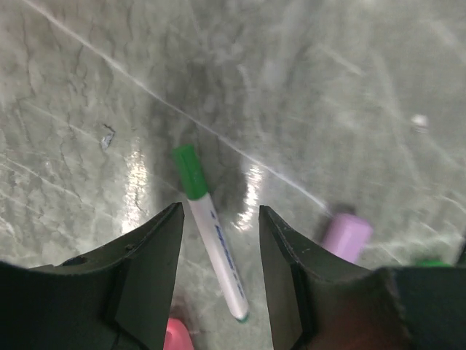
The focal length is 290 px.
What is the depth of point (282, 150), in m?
0.173
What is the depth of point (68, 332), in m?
0.053
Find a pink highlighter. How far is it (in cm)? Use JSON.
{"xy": [177, 338], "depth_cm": 16.5}
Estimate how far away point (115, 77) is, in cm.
15.0
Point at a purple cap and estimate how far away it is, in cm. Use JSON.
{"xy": [350, 231], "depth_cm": 17.3}
